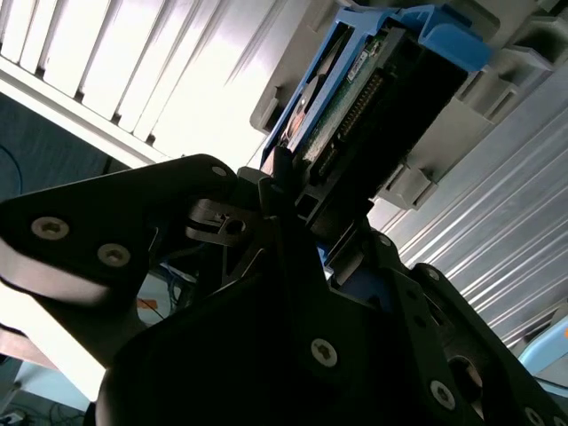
farther from camera (the disk at (355, 98) vs the spot at pixel (162, 69))	The spot at pixel (162, 69)
distance from the spot at pixel (65, 207) to the disk at (355, 98)	3.6 inches
distance from the spot at pixel (30, 397) to the spot at pixel (36, 376)	14.0 inches
nearer the camera, the spot at pixel (30, 397) or the spot at pixel (382, 52)	The spot at pixel (382, 52)
